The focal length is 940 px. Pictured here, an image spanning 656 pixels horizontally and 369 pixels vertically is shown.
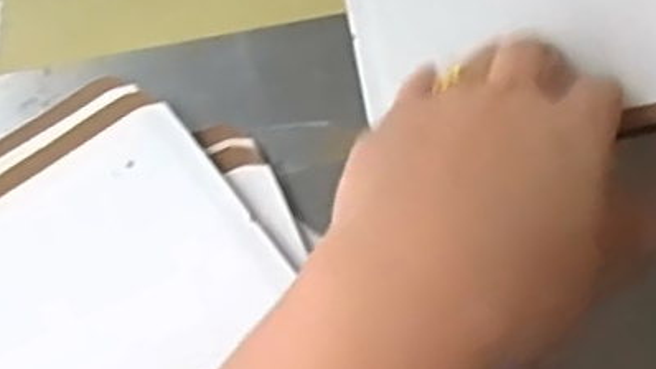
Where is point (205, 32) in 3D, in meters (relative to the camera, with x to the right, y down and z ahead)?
(-0.048, -0.060, 0.378)

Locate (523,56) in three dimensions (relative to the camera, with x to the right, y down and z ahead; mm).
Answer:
(63, -41, 297)

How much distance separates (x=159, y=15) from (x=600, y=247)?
8.27 inches

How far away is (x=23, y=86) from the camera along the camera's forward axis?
38.1 cm

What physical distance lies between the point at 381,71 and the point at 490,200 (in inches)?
5.34

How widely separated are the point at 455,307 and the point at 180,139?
0.510ft

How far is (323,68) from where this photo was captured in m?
0.368

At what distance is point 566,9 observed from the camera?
365 millimetres

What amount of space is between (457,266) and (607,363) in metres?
0.115

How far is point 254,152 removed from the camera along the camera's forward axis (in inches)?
13.82

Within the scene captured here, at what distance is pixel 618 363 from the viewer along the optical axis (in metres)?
0.314

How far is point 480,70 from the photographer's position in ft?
0.967

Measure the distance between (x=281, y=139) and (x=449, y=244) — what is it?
0.461 feet

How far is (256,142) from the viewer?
0.355 m

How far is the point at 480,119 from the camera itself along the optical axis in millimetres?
258

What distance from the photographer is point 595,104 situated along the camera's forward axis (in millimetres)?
284

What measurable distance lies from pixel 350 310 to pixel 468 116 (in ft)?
0.229

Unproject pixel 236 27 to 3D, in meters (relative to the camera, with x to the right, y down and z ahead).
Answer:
(-0.036, -0.062, 0.377)
